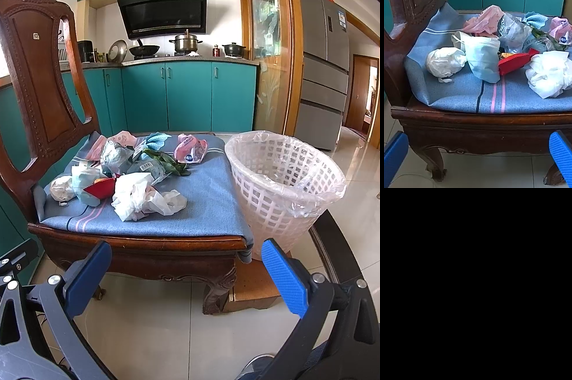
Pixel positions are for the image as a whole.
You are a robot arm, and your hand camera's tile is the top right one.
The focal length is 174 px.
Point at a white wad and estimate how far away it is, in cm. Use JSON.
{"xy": [444, 64], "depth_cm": 28.6}
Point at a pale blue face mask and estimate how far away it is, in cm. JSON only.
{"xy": [482, 61], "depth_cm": 26.6}
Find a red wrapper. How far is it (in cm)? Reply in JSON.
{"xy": [514, 64], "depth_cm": 26.3}
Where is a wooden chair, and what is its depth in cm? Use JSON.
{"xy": [507, 125], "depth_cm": 24.6}
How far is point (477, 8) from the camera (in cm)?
162.8
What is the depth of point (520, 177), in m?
0.542
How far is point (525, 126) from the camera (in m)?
0.248
